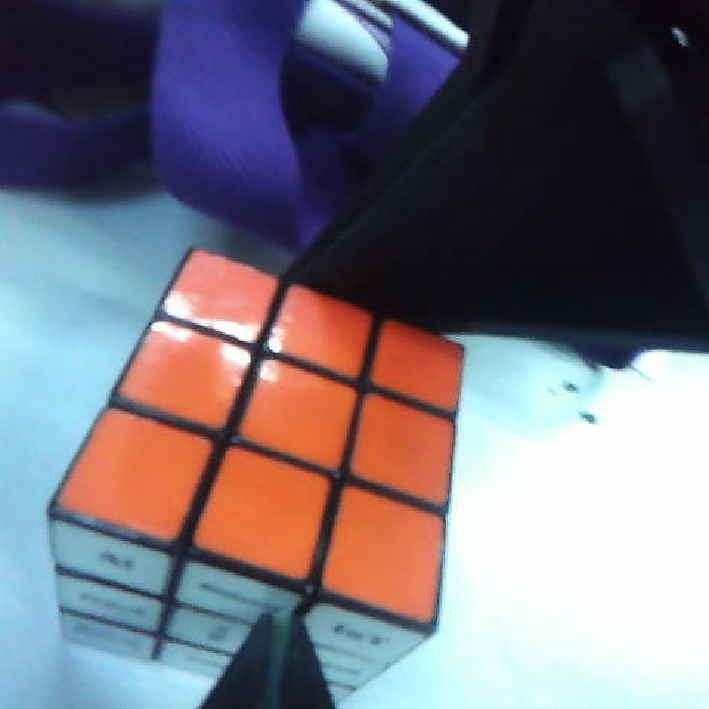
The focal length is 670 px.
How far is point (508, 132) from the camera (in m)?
0.095
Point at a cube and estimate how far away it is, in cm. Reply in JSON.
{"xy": [260, 471], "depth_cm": 9.8}
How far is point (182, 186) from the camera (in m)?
0.158
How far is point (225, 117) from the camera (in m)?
0.154
